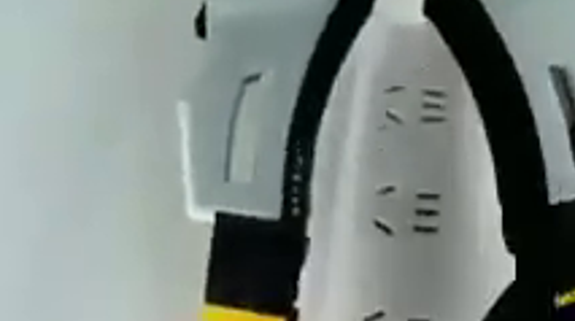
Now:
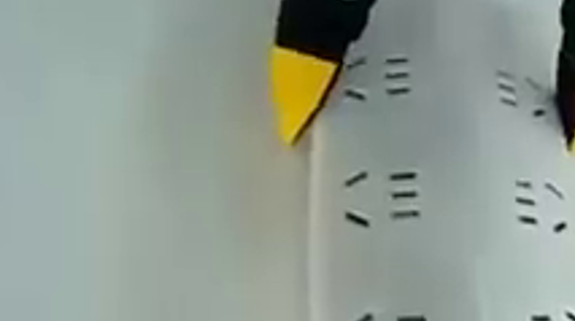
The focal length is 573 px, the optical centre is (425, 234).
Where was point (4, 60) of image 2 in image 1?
[68, 24]
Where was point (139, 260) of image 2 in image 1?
[176, 231]
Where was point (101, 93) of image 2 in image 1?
[159, 73]
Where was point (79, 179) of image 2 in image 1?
[129, 148]
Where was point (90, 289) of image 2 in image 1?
[127, 250]
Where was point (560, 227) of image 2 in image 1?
hidden
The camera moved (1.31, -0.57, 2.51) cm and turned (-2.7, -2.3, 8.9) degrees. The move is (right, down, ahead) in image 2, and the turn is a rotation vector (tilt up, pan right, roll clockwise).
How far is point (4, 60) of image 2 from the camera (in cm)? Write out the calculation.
In image 1: (68, 24)
Lens distortion: too large to triangulate
Depth by eye ≈ 18.7 cm
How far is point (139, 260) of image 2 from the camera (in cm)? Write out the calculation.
In image 1: (176, 231)
Lens distortion: too large to triangulate
Depth by eye ≈ 17.7 cm
